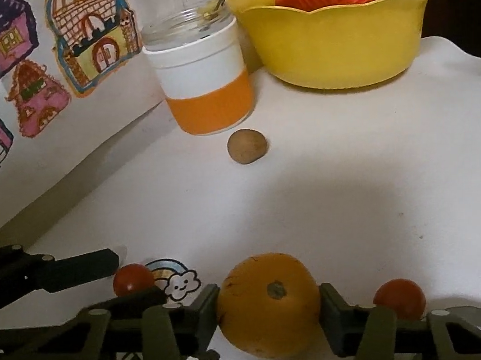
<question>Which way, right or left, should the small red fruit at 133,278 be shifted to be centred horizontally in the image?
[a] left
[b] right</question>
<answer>[b] right</answer>
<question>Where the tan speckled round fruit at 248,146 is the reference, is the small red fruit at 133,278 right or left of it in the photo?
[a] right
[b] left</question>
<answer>[b] left</answer>
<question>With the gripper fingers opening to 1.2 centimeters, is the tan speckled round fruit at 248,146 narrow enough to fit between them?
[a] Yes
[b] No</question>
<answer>[b] No</answer>
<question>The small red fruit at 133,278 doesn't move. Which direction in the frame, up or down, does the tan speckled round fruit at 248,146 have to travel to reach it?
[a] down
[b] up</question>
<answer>[a] down</answer>
